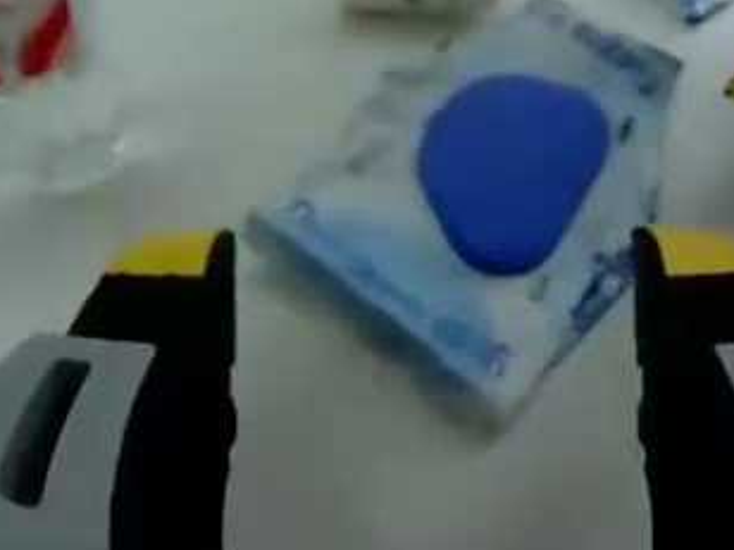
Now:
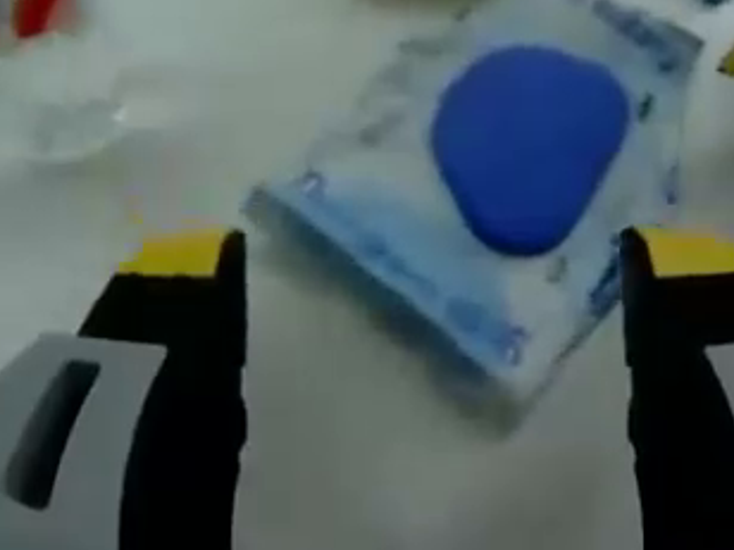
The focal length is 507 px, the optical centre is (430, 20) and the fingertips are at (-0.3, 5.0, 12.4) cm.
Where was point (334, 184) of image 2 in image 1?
[324, 211]
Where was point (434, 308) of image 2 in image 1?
[421, 326]
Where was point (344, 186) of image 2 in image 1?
[333, 213]
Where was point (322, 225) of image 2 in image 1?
[314, 249]
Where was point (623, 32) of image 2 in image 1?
[603, 56]
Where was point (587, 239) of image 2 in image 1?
[568, 258]
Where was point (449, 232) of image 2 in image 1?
[434, 255]
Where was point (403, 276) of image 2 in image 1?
[391, 296]
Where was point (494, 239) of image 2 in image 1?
[478, 260]
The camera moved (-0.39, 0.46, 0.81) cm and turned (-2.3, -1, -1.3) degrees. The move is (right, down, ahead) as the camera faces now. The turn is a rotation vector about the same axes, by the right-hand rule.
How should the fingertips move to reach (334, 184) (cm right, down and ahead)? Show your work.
In image 1: (324, 211)
Lens distortion: small
Corrected for the turn = (324, 211) rotated by (2.3, 1, 1.3) degrees = (331, 185)
Disparity in x = 331 - 334 = -3 px, too small to triangulate
Depth by eye ~ 15.6 cm
Right of the camera ~ -3.1 cm
Down from the camera ~ 5.3 cm
Offset = (right, down, depth) - fingertips = (-3.1, 5.3, 15.6) - (-0.3, 5.0, 12.4) = (-2.8, 0.3, 3.2) cm
Is that point where the fingertips would close? no
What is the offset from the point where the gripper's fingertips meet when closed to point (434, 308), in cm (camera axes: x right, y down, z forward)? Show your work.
In image 1: (421, 326)
Lens distortion: too large to triangulate
Depth by eye ~ 13.1 cm
Right of the camera ~ 0.1 cm
Down from the camera ~ 8.4 cm
Offset = (right, down, depth) - fingertips = (0.1, 8.4, 13.1) - (-0.3, 5.0, 12.4) = (0.4, 3.4, 0.7) cm
Is that point where the fingertips would close? no
